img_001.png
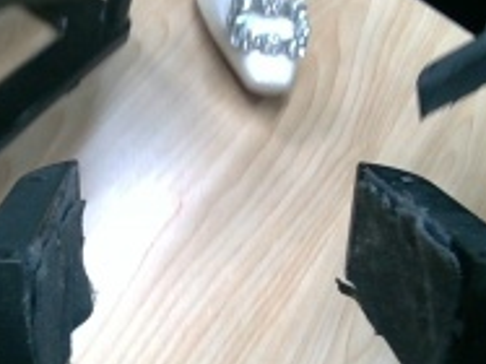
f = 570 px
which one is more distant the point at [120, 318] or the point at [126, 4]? The point at [126, 4]
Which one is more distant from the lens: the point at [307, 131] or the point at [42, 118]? The point at [307, 131]
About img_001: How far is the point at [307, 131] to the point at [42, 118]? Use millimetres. 181 mm
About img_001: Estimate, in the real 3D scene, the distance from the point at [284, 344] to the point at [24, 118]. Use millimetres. 196 mm
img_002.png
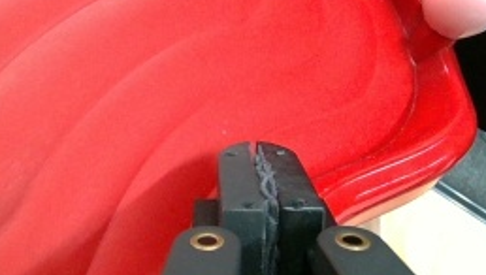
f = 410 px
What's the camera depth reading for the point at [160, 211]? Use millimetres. 120 mm
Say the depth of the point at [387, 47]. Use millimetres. 188 mm
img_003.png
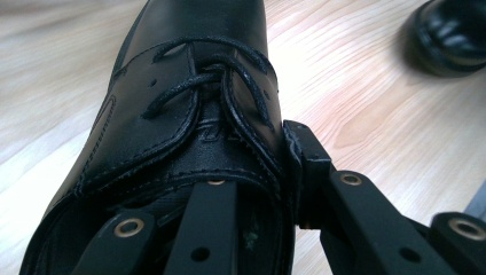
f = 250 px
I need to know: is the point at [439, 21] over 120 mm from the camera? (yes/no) Yes
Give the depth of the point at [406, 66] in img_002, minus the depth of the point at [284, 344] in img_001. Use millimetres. -124 mm
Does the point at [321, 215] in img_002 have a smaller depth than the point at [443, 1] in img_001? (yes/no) Yes
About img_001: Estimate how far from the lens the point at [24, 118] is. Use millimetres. 316 mm
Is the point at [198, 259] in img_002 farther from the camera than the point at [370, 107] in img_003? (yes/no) No
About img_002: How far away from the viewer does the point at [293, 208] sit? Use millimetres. 80 mm
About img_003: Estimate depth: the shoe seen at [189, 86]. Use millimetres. 87 mm
